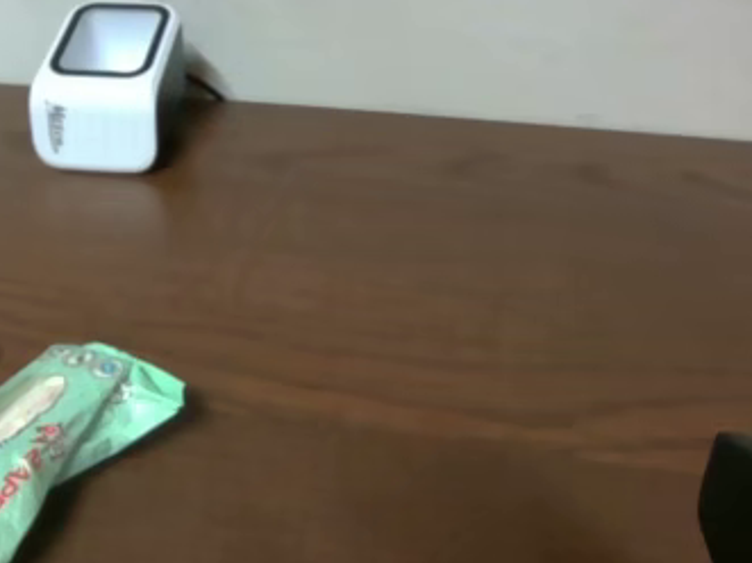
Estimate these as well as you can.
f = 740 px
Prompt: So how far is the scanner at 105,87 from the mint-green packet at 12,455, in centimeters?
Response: 28.1 cm

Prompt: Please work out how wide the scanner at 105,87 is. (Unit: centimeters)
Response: 10.1 cm

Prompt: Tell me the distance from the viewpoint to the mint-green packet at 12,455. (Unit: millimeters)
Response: 262 mm

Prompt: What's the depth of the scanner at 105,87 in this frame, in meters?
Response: 0.478 m

